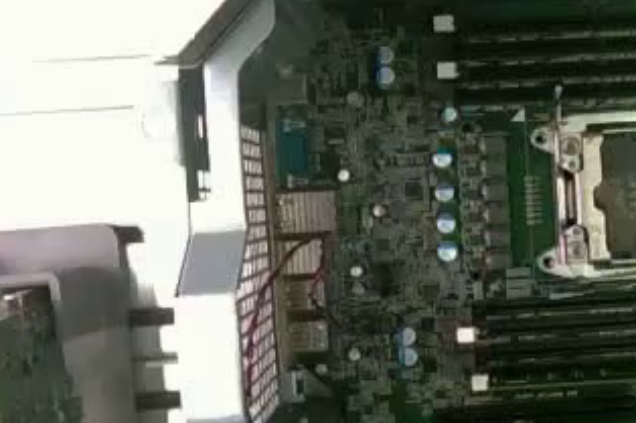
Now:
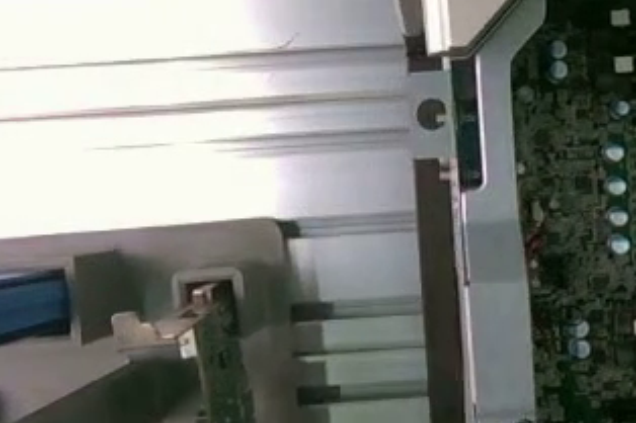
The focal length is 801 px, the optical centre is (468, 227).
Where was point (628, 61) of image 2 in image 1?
[451, 67]
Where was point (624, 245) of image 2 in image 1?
[451, 253]
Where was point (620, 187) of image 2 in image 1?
[448, 193]
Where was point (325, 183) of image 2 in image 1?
hidden
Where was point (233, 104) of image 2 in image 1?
[71, 108]
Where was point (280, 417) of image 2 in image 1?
[116, 422]
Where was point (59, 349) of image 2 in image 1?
out of view
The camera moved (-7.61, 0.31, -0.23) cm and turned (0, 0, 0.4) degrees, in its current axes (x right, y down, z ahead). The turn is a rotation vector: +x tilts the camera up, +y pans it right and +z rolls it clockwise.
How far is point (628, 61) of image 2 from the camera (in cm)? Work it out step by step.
Same point in image 1: (451, 67)
Lens distortion: small
With the camera's turn undone = (451, 67) rotated by (0, 0, -0.4) degrees = (450, 67)
Disparity in x = 450 − 628 = -178 px
Pixels from centre = 450 − 468 = -18 px
Depth = (focal length × move right − pixels from centre × move ahead) / disparity = (801 × (-7.61) − (-18) × (-0.23)) / (-178) = (-6095.61 − 4.14) / (-178) = -6099.75 / (-178) = 34.3 cm
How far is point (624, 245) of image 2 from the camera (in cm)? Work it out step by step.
Same point in image 1: (451, 253)
Lens distortion: small
With the camera's turn undone = (451, 253) rotated by (0, 0, -0.4) degrees = (451, 253)
Disparity in x = 451 − 624 = -173 px
Pixels from centre = 451 − 468 = -17 px
Depth = (focal length × move right − pixels from centre × move ahead) / disparity = (801 × (-7.61) − (-17) × (-0.23)) / (-173) = (-6095.61 − 3.91) / (-173) = -6099.52 / (-173) = 35.3 cm
